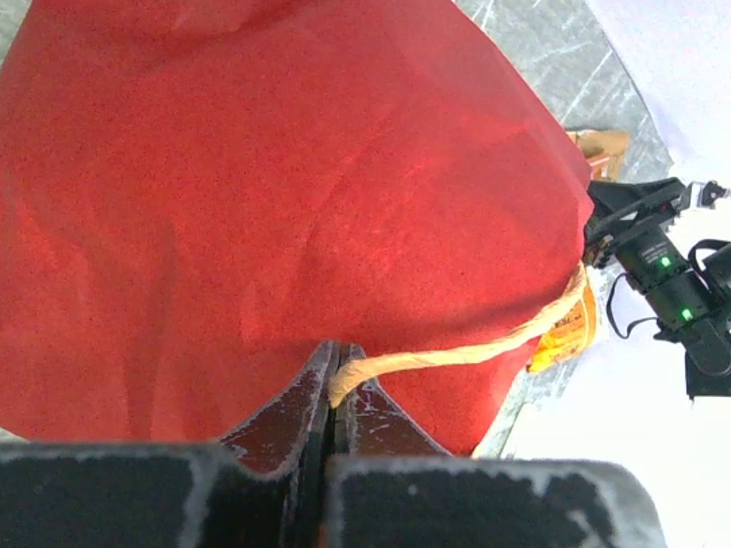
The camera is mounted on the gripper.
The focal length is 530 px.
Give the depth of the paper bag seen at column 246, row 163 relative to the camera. 20.6 cm
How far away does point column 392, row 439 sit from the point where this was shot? 8.1 cm
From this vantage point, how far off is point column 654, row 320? 89.4 cm
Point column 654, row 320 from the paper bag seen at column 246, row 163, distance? 88.3 cm
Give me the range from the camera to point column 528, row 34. 56.9 cm
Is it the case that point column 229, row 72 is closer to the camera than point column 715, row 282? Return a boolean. True
